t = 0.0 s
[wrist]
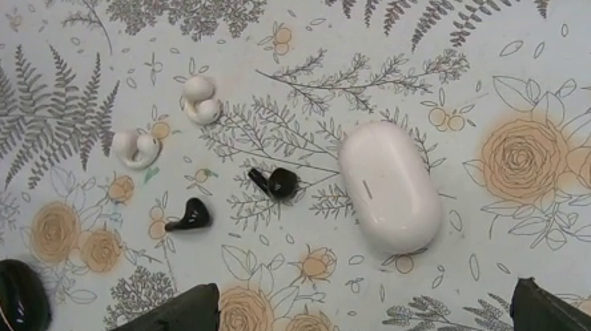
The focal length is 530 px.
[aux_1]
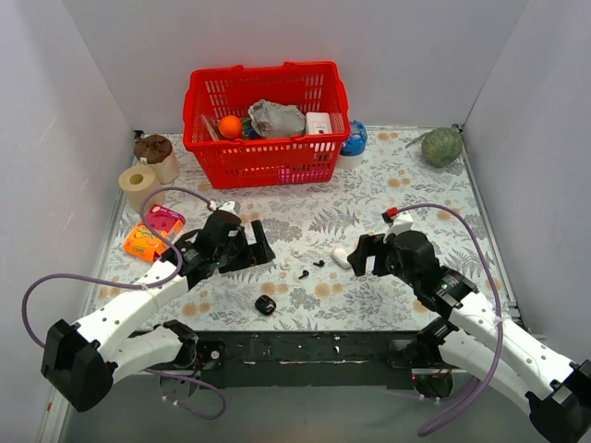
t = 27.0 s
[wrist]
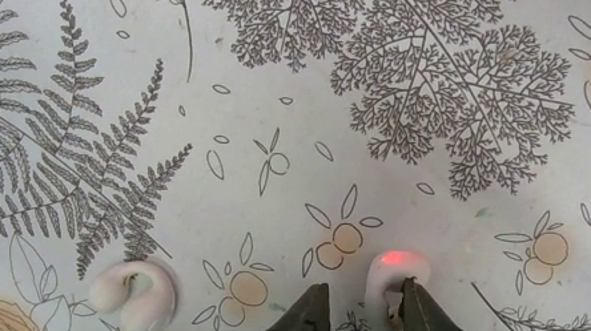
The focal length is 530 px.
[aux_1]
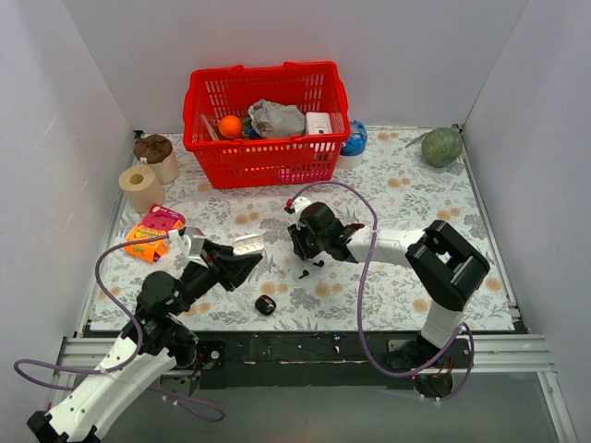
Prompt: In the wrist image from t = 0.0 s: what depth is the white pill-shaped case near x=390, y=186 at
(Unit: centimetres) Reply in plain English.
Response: About 24.5 centimetres from the camera.

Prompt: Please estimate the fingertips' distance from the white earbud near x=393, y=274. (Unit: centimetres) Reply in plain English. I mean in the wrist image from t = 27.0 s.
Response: The white earbud near x=393, y=274 is 1.5 centimetres away.

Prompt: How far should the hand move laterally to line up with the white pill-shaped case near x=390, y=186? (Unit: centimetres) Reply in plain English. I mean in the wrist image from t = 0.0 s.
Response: I'd say 1.0 centimetres right.

